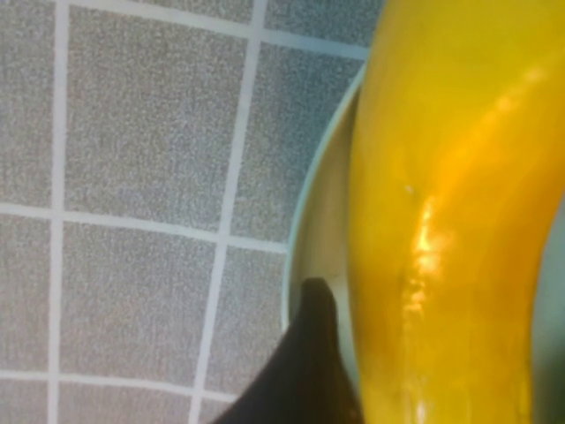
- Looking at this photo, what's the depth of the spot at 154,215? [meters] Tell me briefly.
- Roughly 0.129m from the viewpoint.
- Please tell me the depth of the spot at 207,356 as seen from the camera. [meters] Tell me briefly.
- I'd say 0.146m.
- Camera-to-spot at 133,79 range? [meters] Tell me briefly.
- Close to 0.115m.
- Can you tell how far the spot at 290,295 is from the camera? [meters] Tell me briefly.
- Maybe 0.134m.
